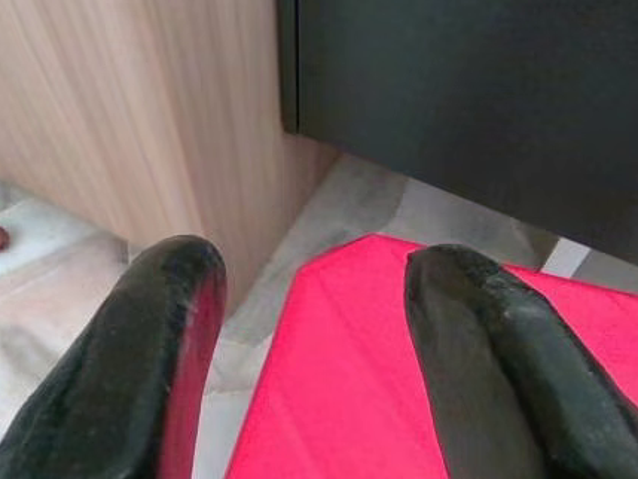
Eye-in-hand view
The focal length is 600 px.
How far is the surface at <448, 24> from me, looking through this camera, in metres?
Approximately 0.532 m
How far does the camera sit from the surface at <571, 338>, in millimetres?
Approximately 69 mm
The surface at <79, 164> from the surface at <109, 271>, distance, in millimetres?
Approximately 255 mm
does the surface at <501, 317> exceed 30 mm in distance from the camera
Yes
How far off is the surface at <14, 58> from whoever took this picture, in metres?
Approximately 0.558 m
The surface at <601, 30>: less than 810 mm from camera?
Yes
